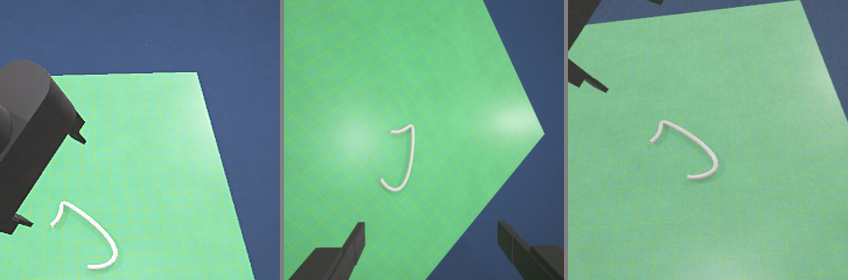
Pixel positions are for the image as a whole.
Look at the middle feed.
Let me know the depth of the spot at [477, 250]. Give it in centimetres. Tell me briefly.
The spot at [477, 250] has a depth from the camera of 140.7cm.
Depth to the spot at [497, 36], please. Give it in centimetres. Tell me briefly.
Seen from the camera, the spot at [497, 36] lies at a depth of 47.5cm.
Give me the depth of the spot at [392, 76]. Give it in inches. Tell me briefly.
The spot at [392, 76] appears at a camera distance of 14.0in.
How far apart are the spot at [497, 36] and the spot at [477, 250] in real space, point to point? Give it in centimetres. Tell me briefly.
The vector from the spot at [497, 36] to the spot at [477, 250] has a length of 148.1cm.
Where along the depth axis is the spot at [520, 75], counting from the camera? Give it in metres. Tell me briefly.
The spot at [520, 75] is at a depth of 1.542m.
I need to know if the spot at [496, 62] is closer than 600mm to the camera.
Yes.
